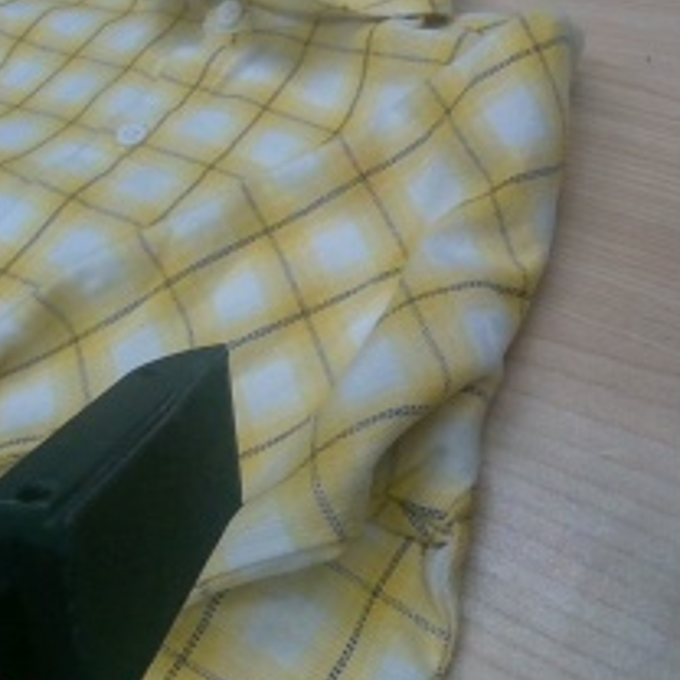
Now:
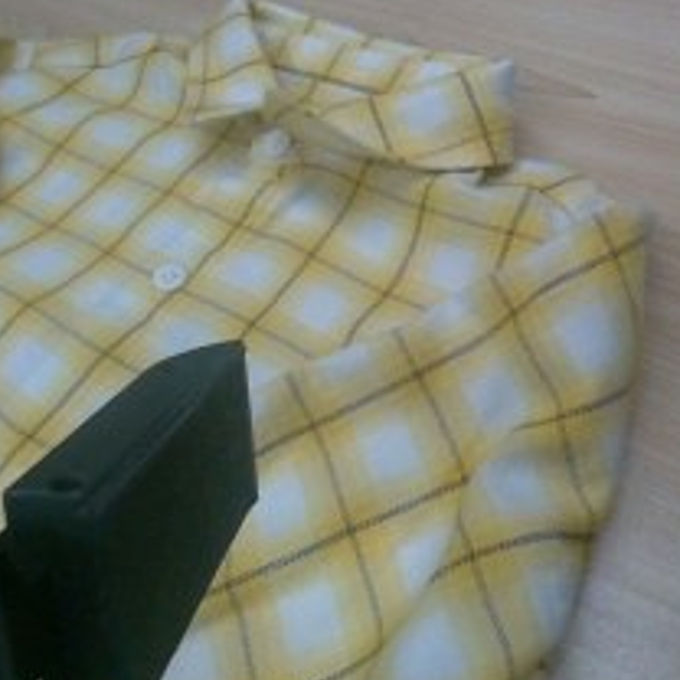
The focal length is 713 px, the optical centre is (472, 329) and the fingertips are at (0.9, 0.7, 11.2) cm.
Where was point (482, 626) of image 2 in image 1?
[420, 348]
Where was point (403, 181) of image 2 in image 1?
[349, 32]
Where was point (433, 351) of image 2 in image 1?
[375, 155]
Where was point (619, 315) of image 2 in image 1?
[543, 100]
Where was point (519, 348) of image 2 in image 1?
[454, 141]
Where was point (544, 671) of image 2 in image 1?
[482, 399]
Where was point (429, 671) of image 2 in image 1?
[372, 383]
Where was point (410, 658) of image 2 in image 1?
[355, 380]
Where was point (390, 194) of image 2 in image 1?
[337, 47]
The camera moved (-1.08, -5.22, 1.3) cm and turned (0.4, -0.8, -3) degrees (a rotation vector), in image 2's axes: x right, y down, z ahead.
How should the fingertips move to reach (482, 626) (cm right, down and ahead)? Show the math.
Match in image 1: (420, 348)
Lens distortion: small
With the camera's turn undone = (420, 348) rotated by (-0.4, 0.8, 3) degrees = (429, 350)
Shift in y = 350 - 626 = -276 px
Pixels from centre = 350 - 329 = 21 px
Depth = (focal length × move down - pixels from centre × move ahead) / shift = (713 × (-5.22) - 21 × 1.3) / (-276) = (-3721.86 - 27.3) / (-276) = -3749.16 / (-276) = 13.6 cm
Right of the camera = (x - centre x) × depth / focal length = (482 - 472) × 13.6 / 713 = 0.2 cm
Down from the camera = (y - centre y) × depth / focal length = (626 - 329) × 13.6 / 713 = 5.7 cm
Offset = (right, down, depth) - fingertips = (0.2, 5.7, 13.6) - (0.9, 0.7, 11.2) = (-0.7, 5.0, 2.4) cm
If I closed now, would that point be between the fingertips? no
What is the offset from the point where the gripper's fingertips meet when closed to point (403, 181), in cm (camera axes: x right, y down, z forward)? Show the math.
Match in image 1: (349, 32)
Lens distortion: small
With the camera's turn undone = (349, 32) rotated by (-0.4, 0.8, 3) degrees = (375, 33)
Shift in y = 33 - 181 = -148 px
Pixels from centre = 33 - 329 = -296 px
Depth = (focal length × move down - pixels from centre × move ahead) / shift = (713 × (-5.22) - (-296) × 1.3) / (-148) = (-3721.86 - (-384.8)) / (-148) = -3337.06 / (-148) = 22.5 cm
Right of the camera = (x - centre x) × depth / focal length = (403 - 472) × 22.5 / 713 = -2.2 cm
Down from the camera = (y - centre y) × depth / focal length = (181 - 329) × 22.5 / 713 = -4.7 cm
Offset = (right, down, depth) - fingertips = (-2.2, -4.7, 22.5) - (0.9, 0.7, 11.2) = (-3.1, -5.4, 11.3) cm
If I closed now, would that point be between the fingertips? no
